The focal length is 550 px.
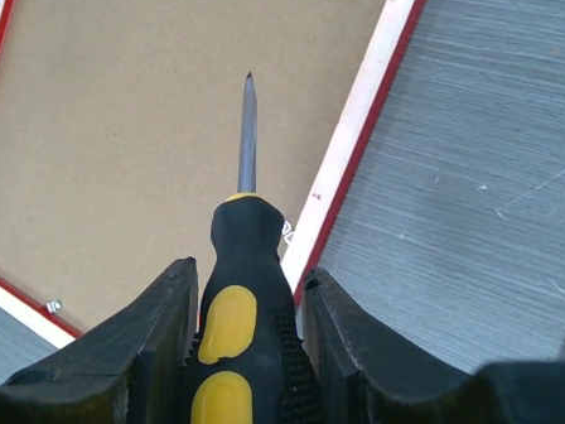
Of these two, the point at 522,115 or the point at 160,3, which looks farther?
the point at 160,3

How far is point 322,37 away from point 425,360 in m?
0.289

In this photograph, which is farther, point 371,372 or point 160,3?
point 160,3

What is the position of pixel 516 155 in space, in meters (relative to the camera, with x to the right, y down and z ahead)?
(0.129, -0.031, 0.307)

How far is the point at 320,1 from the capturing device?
13.42 inches

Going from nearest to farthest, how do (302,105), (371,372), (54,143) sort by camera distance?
(371,372) < (302,105) < (54,143)

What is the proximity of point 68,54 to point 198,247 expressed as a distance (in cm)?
18.8

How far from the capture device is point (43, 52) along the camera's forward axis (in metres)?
0.429

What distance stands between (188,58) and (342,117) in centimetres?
12.3

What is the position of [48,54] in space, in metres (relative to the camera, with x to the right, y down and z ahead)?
(-0.187, -0.126, 0.427)

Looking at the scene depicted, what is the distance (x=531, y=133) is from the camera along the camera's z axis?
0.995ft

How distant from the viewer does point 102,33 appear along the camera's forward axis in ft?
1.332

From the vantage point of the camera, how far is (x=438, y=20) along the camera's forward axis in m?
0.321

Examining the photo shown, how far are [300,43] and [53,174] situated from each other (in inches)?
8.81

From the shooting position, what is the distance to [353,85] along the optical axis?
32.5cm

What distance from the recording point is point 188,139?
37.8 cm

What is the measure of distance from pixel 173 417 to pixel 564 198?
0.877 ft

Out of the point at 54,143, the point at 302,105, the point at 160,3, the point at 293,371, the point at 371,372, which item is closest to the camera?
the point at 371,372

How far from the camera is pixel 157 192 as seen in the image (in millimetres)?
390

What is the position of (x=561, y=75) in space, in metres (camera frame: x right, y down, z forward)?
(0.150, -0.073, 0.297)

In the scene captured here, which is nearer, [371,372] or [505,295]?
[371,372]

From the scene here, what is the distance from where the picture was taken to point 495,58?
31.0 cm

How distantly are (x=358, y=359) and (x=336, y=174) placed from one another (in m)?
0.252
